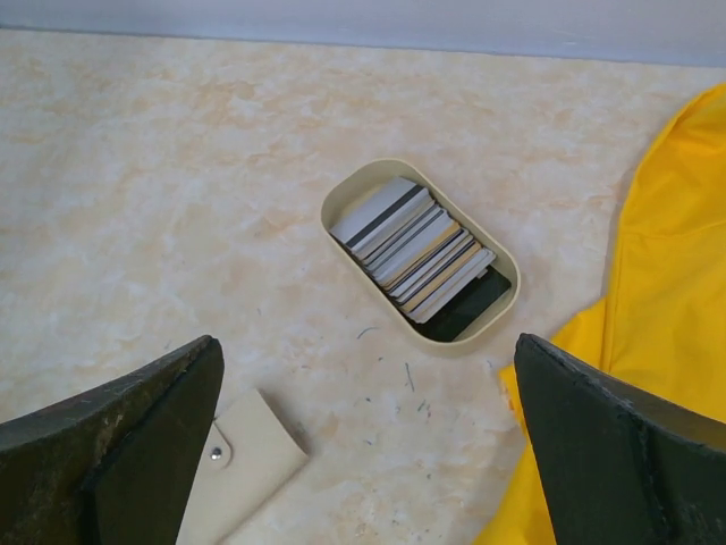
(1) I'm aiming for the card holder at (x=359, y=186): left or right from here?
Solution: left
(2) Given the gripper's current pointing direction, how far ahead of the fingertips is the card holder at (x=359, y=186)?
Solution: 285 mm
